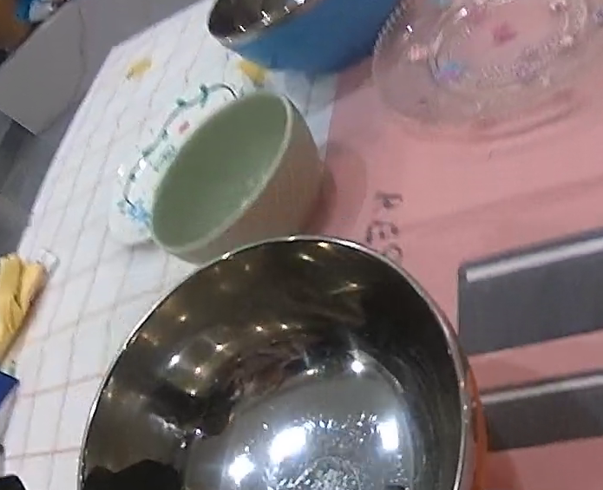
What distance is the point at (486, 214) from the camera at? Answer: From where the picture was taken, the point at (486, 214) is about 10.6 inches away.
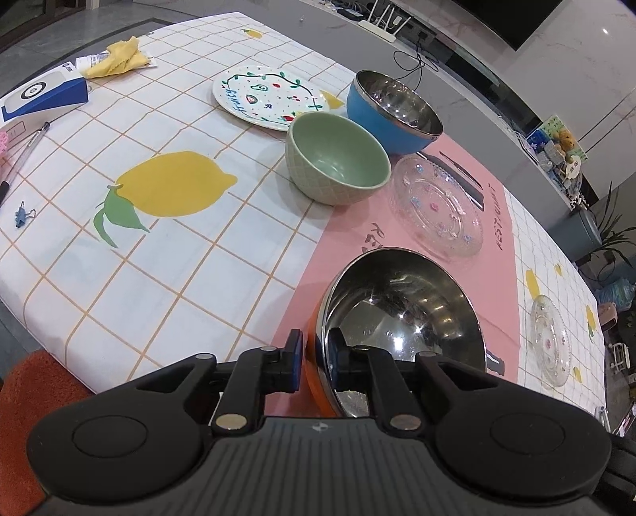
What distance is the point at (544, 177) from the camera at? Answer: From where the picture was taken, the point at (544, 177) is about 48.0 inches away.
